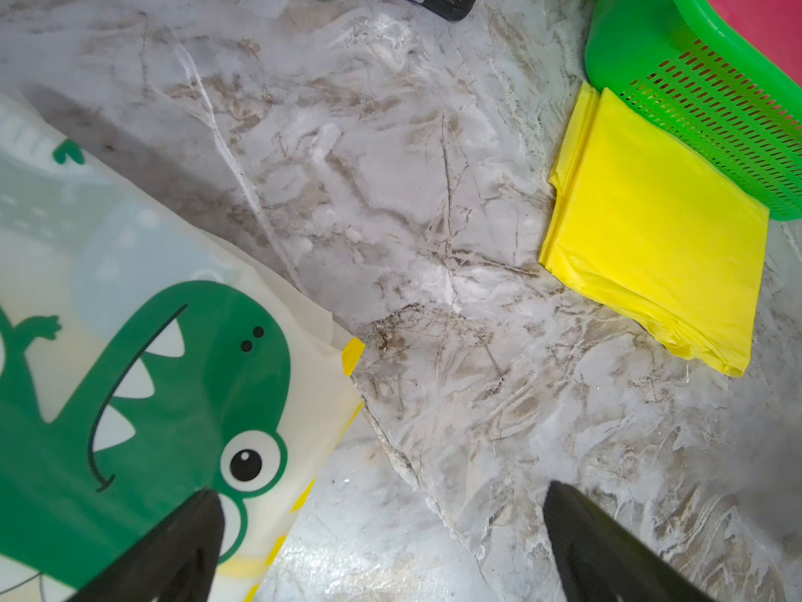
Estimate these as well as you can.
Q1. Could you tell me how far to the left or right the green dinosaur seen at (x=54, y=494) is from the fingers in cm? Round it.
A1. It comes to 13 cm left.

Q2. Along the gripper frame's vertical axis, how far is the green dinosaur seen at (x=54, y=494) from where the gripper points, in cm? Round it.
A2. It's 3 cm down in the gripper's frame.

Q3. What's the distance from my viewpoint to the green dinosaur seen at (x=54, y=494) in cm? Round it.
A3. 13 cm or so.

